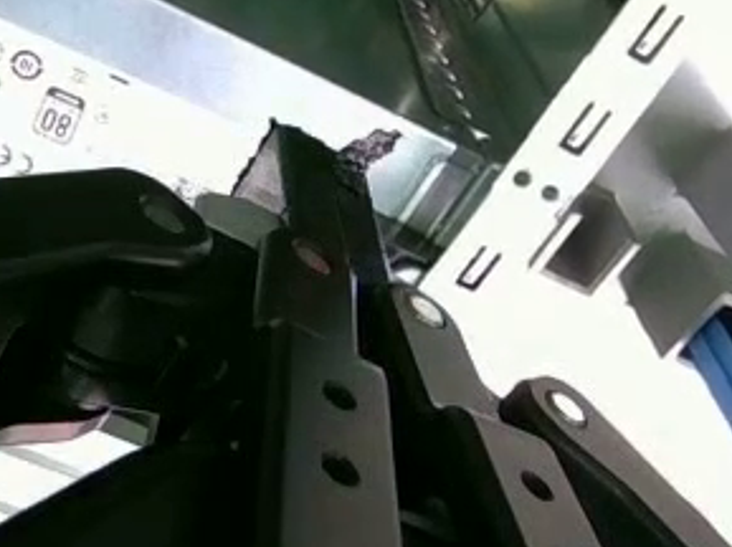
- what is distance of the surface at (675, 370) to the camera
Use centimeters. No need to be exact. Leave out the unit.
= 47
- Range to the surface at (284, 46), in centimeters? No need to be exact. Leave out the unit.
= 22
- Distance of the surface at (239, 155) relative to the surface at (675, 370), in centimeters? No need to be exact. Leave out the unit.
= 31
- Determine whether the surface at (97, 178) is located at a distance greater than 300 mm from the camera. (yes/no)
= No
